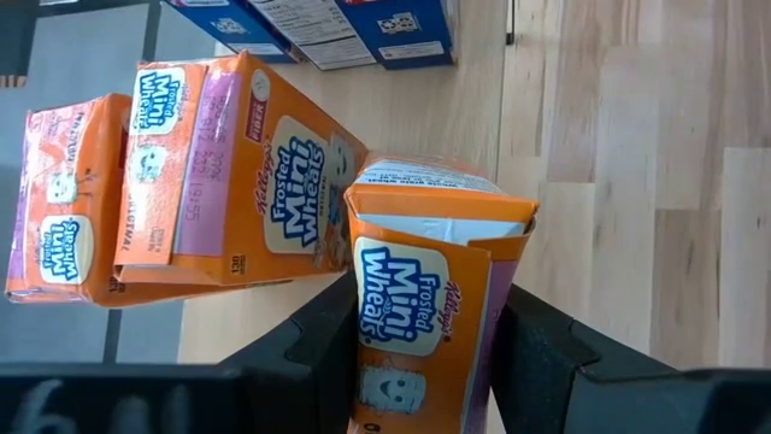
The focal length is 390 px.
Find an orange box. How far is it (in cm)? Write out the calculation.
Location: (245, 160)
Edges: (232, 283), (256, 58)
Size in pixels = √((256 − 232)² + (283 − 58)²) = 226 px
Physical size ≈ 7.0 cm
Depth = focal length × physical size / size in pixels = 390 × 7.0 / 226 = 12.1 cm
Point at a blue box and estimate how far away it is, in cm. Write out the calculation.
Location: (405, 28)
Edges: (359, 34), (455, 34)
Size in pixels = 455 − 359 = 96 px
Physical size ≈ 4.8 cm
Depth = focal length × physical size / size in pixels = 390 × 4.8 / 96 = 19.5 cm
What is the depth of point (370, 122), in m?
0.230
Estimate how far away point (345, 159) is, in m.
0.194
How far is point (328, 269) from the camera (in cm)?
17.8
